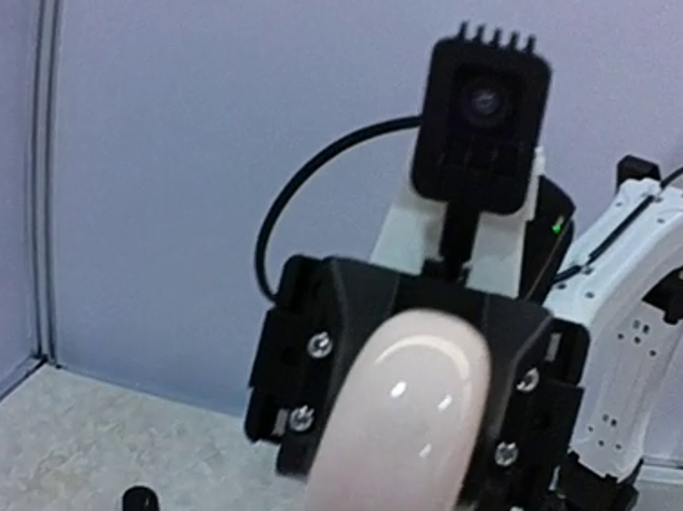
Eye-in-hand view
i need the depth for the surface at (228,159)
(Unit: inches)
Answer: Roughly 30.4 inches.
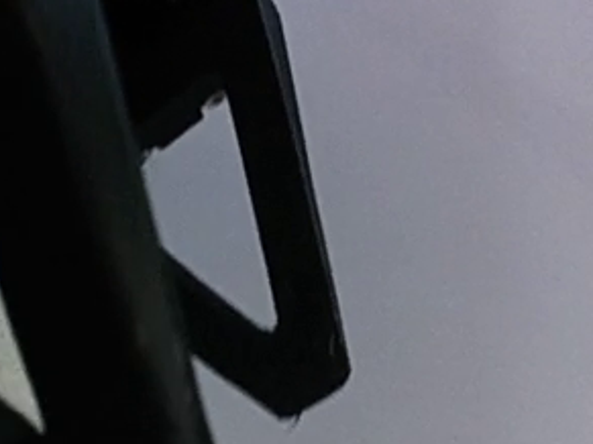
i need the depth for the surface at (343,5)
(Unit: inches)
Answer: Roughly 27.0 inches.
